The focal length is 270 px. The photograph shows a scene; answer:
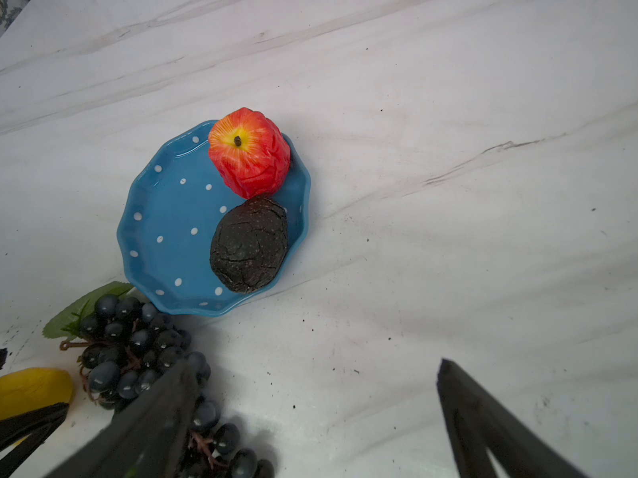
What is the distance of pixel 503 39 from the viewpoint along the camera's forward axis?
1.001ft

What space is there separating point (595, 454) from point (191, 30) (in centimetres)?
60.4

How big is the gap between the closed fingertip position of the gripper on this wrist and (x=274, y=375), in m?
0.15

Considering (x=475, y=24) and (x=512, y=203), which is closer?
(x=512, y=203)

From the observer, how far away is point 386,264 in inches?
9.64

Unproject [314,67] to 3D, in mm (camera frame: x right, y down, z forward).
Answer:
(-6, -201, 330)

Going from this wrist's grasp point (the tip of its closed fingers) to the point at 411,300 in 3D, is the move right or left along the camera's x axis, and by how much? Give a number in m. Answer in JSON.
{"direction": "right", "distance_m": 0.080}

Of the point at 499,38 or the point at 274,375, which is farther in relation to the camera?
the point at 499,38

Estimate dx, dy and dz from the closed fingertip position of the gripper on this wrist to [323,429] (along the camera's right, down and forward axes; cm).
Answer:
(0.4, 9.1, 11.6)

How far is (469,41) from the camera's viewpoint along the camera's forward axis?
31.1 centimetres

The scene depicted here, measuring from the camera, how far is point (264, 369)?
0.758 feet

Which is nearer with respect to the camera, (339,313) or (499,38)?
(339,313)

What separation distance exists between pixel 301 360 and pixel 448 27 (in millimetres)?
391

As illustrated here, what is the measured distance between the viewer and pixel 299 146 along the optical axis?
0.30m

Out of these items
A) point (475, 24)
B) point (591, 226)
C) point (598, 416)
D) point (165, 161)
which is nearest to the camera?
point (598, 416)

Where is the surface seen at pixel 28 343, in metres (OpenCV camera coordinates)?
(-0.292, 0.098, 0.268)

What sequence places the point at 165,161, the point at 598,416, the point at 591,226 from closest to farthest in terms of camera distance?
the point at 598,416, the point at 591,226, the point at 165,161

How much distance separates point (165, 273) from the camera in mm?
260

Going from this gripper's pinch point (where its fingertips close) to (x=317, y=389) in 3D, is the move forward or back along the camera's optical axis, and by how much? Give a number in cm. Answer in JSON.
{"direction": "forward", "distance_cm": 12.5}

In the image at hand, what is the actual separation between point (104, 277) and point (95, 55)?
347 mm

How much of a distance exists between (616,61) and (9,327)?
0.68 m

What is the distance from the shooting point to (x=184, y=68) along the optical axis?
36.2cm

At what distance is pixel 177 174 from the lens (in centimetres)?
29.2

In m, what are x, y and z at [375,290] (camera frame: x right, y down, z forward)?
(0.050, 0.042, 0.239)

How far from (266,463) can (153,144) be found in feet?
1.10

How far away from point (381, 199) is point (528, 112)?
0.18m

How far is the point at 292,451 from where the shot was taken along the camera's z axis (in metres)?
0.21
